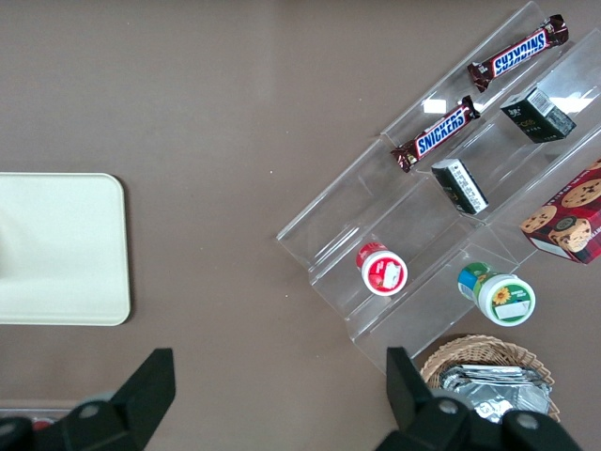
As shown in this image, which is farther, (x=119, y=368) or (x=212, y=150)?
(x=119, y=368)

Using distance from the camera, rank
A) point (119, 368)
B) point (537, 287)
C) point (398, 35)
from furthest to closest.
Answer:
point (119, 368) > point (537, 287) > point (398, 35)

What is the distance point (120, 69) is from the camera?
1.919ft

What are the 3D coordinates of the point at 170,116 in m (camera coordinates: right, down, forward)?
(-0.215, -0.168, 0.592)

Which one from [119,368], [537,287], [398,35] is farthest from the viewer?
[119,368]

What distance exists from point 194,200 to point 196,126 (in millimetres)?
119

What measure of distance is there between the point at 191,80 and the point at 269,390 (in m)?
0.534

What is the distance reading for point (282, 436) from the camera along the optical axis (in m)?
0.669

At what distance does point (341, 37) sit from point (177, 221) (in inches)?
15.30

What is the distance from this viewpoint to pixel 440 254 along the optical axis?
1.975 feet

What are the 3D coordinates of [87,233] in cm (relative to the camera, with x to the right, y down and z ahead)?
(-36.2, 1.8, 62.1)

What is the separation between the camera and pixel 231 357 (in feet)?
2.128

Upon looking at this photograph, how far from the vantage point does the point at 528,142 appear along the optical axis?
1.901 feet

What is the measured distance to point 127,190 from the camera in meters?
0.612

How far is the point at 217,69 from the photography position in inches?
22.82

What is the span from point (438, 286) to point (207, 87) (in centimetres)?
46.3

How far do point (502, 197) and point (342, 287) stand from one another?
0.931 ft

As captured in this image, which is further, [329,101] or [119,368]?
[119,368]

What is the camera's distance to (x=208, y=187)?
60.8cm

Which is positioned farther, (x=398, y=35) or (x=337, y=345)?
(x=337, y=345)

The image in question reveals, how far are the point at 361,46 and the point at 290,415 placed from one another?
0.628m

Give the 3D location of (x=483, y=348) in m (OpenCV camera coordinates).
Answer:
(0.291, 0.206, 0.616)

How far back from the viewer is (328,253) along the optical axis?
23.86 inches
